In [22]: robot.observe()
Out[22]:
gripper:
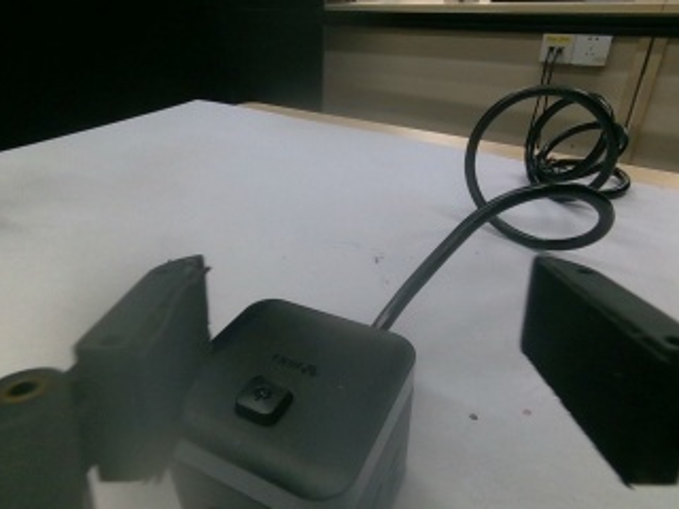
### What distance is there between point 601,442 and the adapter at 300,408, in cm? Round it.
7 centimetres

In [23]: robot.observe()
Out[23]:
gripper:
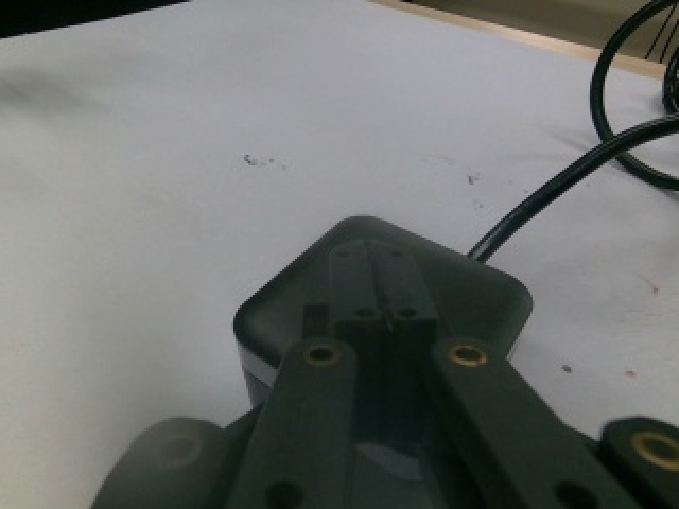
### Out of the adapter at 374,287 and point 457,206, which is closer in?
the adapter at 374,287

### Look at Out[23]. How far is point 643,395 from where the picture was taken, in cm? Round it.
16 centimetres

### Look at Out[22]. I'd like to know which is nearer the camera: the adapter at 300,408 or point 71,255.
the adapter at 300,408

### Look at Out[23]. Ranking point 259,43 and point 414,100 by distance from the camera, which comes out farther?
point 259,43

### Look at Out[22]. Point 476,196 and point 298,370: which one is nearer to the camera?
point 298,370

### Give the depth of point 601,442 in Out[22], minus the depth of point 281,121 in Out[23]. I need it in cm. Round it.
-23 centimetres

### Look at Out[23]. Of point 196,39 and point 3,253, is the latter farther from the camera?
no

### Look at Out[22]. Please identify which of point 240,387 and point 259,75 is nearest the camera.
point 240,387

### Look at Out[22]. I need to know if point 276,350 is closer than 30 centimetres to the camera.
yes

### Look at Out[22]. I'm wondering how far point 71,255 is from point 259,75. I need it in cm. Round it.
119 centimetres

